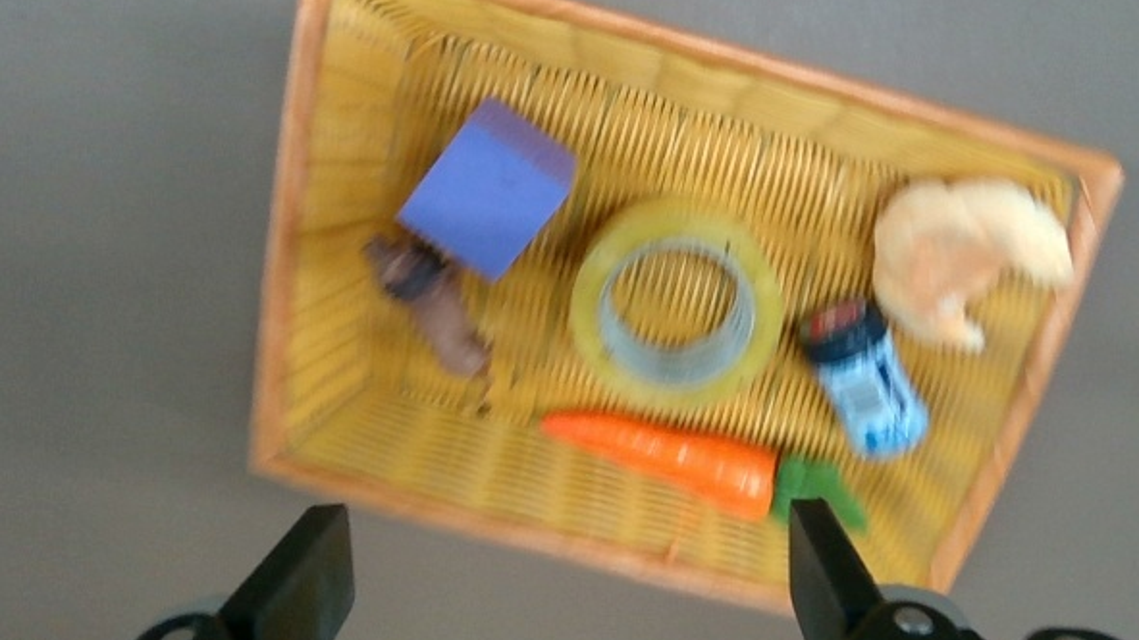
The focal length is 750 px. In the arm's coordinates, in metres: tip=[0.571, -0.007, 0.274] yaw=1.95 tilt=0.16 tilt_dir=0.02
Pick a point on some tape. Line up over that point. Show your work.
Tape: at (696, 373)
Where the gripper would land: (619, 241)
Error right in the image ≈ 0.040 m
Error up in the image ≈ -0.077 m
Image right, in the arm's axes = (cos(yaw), sin(yaw)) = (cos(1.95), sin(1.95)) = (-0.370, 0.929)
Image up, in the arm's axes = (-sin(yaw), cos(yaw)) = (-0.929, -0.370)
Move = error right * image right + error up * image up = 0.040 * (-0.370, 0.929) + (-0.077) * (-0.929, -0.370) = (0.057, 0.066) m
Goal = tip + move = (0.571, -0.007) + (0.057, 0.066) = (0.628, 0.059) m
Distance to move = sqrt(0.057^2 + 0.066^2) = 0.087 m
Lined up already (within 0.02 m)? 0.087 >= 0.02, so no
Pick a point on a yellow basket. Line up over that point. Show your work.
Yellow basket: at (791, 149)
Where the gripper would land: (619, 241)
Error right in the image ≈ 0.092 m
Error up in the image ≈ 0.041 m
Image right, in the arm's axes = (cos(yaw), sin(yaw)) = (cos(1.95), sin(1.95)) = (-0.370, 0.929)
Image up, in the arm's axes = (-sin(yaw), cos(yaw)) = (-0.929, -0.370)
Move = error right * image right + error up * image up = 0.092 * (-0.370, 0.929) + 0.041 * (-0.929, -0.370) = (-0.072, 0.070) m
Goal = tip + move = (0.571, -0.007) + (-0.072, 0.070) = (0.499, 0.063) m
Distance to move = sqrt((-0.072)^2 + 0.070^2) = 0.100 m
Lined up already (within 0.02 m)? 0.100 >= 0.02, so no
